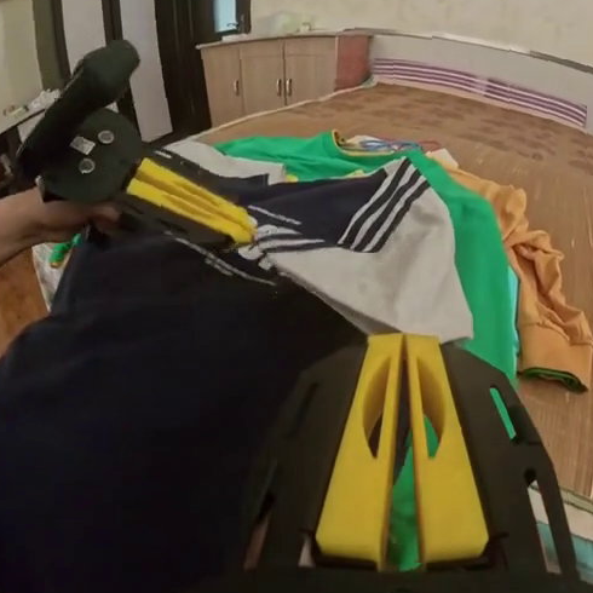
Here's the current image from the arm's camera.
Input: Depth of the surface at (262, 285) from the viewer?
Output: 33 cm
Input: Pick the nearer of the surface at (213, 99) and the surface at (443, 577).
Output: The surface at (443, 577)
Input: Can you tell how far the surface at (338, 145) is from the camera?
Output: 67 cm
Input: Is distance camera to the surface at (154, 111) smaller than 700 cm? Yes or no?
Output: Yes
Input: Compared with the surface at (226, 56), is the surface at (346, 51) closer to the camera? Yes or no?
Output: Yes
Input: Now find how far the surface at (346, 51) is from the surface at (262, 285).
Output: 183 cm
